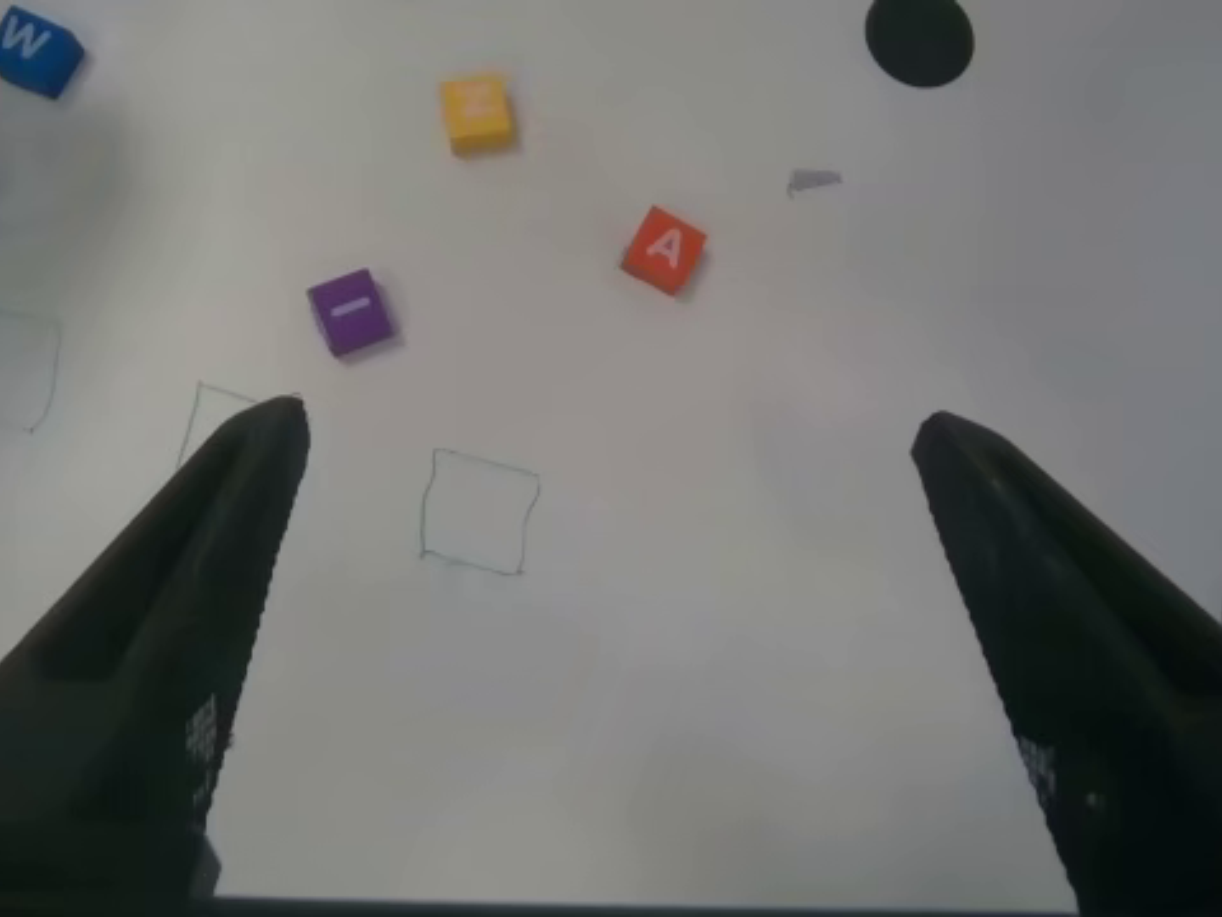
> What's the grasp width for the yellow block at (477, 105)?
around 1.3 in
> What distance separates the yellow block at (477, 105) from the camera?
around 15.2 in
